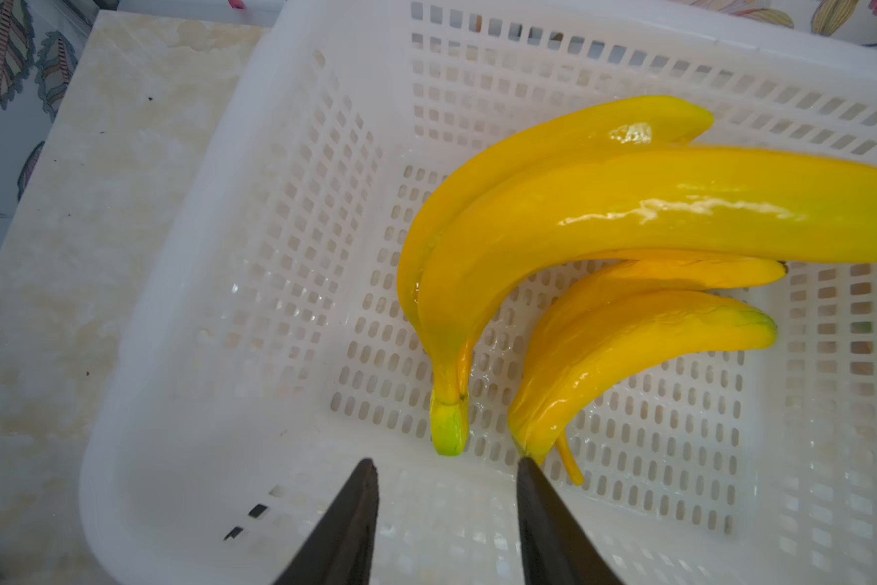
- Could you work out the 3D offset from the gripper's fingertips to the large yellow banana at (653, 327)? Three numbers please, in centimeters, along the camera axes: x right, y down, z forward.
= 9.9, -3.3, 6.7
